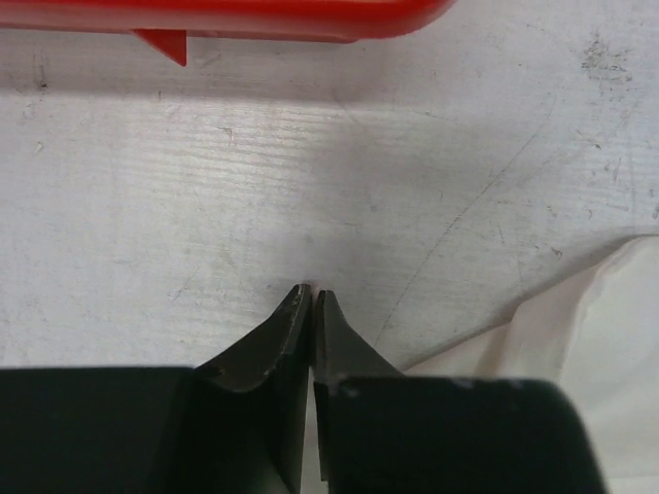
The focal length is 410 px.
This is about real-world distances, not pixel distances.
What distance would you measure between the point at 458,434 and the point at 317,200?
12.1 centimetres

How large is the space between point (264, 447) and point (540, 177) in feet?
0.436

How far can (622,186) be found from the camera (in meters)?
0.144

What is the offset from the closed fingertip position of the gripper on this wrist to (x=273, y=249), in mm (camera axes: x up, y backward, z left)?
(18, -1, 15)

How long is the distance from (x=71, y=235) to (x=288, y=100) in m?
0.095

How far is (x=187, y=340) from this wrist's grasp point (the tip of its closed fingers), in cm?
5.3

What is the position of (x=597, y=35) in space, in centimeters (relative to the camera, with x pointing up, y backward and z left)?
(7.3, -13.5, -9.1)

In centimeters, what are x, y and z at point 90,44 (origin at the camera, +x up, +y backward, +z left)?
(7.1, -13.8, 8.2)

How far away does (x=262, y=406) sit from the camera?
0.145 feet

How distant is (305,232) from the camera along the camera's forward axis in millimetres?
149

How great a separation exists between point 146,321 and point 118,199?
0.048 meters

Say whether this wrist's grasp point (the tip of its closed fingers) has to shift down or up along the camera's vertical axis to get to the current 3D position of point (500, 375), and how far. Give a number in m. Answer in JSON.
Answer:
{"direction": "down", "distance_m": 0.029}

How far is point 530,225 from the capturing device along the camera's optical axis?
0.147 m

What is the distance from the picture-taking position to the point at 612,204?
145 mm

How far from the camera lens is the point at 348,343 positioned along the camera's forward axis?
0.092 meters

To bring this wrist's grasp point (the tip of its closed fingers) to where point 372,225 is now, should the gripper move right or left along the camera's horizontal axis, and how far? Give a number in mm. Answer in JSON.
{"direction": "right", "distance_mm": 21}

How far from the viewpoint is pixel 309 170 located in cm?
14.5

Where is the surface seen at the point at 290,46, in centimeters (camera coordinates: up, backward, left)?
(7.0, -13.7, 1.2)

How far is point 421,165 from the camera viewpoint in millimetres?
144

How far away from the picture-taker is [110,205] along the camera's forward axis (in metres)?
0.148

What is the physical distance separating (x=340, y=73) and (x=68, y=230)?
4.52 inches

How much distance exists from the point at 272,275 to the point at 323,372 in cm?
7.9
